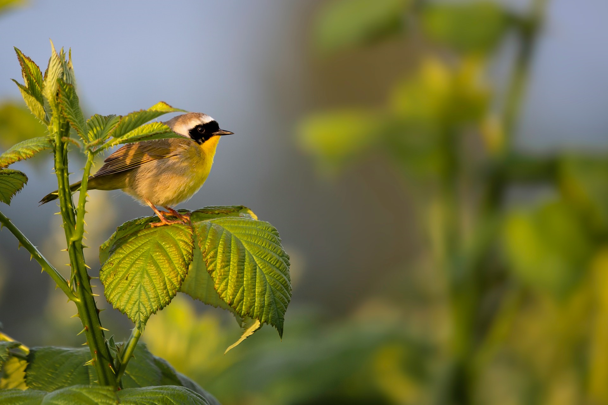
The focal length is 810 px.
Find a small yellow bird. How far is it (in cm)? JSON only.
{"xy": [160, 167], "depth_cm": 48.6}
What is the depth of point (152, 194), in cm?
48.4
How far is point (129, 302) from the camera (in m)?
0.33
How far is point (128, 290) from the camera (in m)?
0.33
